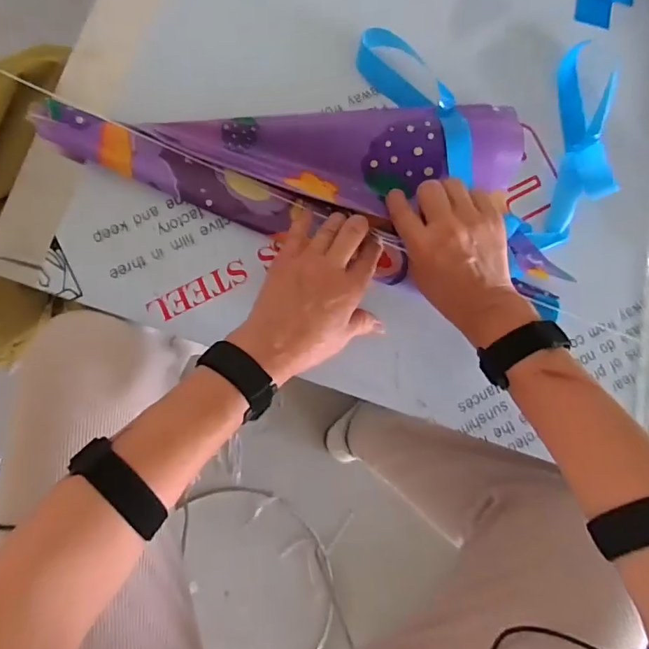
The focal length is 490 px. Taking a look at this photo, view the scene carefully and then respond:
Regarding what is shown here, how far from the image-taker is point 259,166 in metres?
0.445

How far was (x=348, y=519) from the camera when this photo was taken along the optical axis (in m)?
0.923

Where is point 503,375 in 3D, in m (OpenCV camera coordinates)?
(0.133, 0.034, 0.396)

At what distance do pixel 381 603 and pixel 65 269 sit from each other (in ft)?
2.522

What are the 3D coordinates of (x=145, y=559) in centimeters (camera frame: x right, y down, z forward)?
(-14.3, 18.0, 39.7)

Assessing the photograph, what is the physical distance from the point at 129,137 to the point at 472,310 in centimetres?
33.3

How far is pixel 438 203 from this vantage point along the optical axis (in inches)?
16.24

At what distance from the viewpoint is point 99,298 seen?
0.426 metres

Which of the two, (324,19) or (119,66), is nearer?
(119,66)

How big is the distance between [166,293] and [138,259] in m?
0.041

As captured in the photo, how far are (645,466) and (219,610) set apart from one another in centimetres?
76.7

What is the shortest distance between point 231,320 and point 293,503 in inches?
23.03

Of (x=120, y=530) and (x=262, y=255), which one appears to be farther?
(x=262, y=255)

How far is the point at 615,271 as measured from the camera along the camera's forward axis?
517mm

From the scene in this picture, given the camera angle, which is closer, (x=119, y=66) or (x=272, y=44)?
(x=119, y=66)

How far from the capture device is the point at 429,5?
1.601 feet

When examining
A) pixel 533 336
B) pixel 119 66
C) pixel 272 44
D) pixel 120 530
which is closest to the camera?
pixel 120 530

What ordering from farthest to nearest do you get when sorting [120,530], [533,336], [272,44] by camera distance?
[272,44] → [533,336] → [120,530]

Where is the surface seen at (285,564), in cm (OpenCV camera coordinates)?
(-7.4, 40.1, 89.4)

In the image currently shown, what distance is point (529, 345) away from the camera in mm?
383

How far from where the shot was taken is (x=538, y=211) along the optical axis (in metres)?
0.503

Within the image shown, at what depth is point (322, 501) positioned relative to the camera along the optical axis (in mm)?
937

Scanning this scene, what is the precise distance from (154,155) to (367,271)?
22.0 cm
